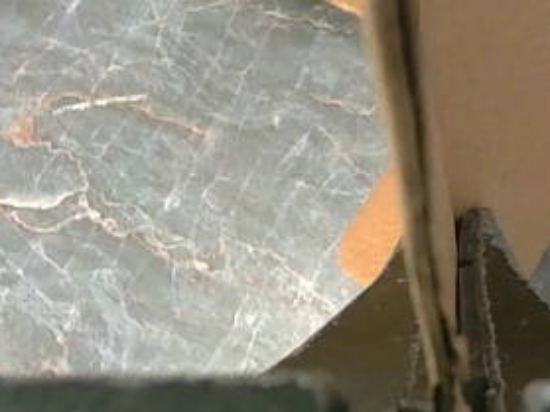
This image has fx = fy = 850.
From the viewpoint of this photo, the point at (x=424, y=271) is 0.105 meters away.
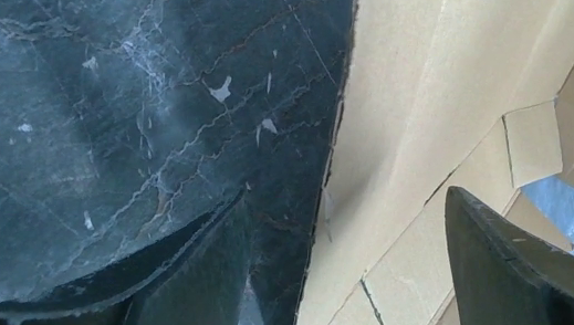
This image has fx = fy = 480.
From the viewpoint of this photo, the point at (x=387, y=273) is 0.244 meters away.
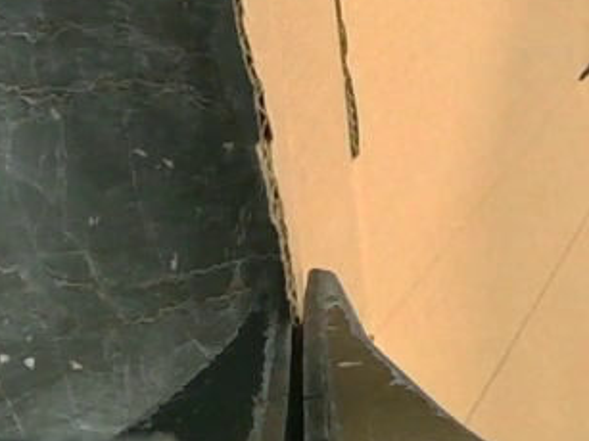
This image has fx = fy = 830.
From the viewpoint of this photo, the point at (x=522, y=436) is 0.350 meters away.
